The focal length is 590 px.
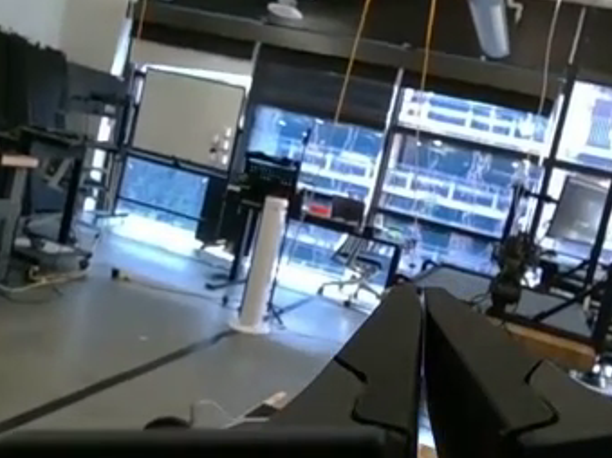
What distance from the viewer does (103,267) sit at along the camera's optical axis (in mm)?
4375

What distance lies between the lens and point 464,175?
181.63 inches

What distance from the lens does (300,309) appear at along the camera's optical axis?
432.4cm

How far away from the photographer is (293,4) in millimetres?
4929

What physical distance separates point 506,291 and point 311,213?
8.407 ft

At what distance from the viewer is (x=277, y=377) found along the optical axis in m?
3.136

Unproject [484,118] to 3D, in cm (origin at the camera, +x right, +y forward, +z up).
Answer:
(144.5, 456.9, 89.4)

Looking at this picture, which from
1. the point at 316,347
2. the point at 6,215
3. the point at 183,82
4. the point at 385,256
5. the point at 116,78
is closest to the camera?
the point at 6,215

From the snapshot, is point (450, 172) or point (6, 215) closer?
point (6, 215)

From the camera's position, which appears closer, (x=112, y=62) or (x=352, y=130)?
(x=352, y=130)

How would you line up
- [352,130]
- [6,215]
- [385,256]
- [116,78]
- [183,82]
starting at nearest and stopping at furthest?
[6,215] → [116,78] → [385,256] → [352,130] → [183,82]

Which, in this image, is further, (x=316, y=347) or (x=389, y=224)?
(x=389, y=224)

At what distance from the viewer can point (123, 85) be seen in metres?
4.182

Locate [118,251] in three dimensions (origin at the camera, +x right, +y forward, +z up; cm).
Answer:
(-145.3, 475.3, -17.4)

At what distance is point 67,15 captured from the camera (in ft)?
16.266

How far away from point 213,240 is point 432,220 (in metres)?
1.864

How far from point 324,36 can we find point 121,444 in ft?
17.205

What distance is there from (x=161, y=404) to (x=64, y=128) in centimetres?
222.5

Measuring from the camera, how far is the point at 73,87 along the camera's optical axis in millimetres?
3864

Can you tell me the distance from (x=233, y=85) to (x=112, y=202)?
1512 millimetres

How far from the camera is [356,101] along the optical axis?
4.906 m

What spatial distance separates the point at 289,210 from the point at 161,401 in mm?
1761

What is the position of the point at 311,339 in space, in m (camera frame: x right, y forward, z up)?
(0.046, 3.798, -0.712)
